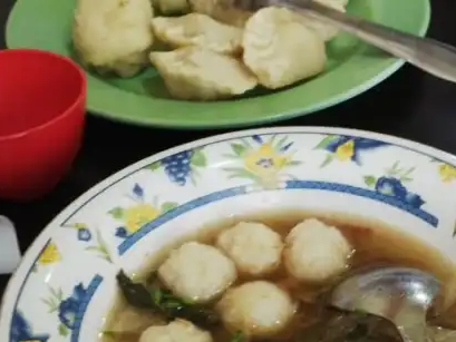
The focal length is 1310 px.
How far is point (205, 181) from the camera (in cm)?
53.0
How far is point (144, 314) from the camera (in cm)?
49.9
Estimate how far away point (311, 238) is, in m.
0.514
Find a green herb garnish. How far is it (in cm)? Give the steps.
Location: (164, 302)
Edge pixels: (118, 284), (217, 323)
Span in the image = sqrt((217 - 118)^2 + (323 - 284)^2) = 106 px
Actual span ≈ 4.1 cm
Distance = focal length * actual span / span in the image = 1310 * 4.1 / 106 = 50.7 cm
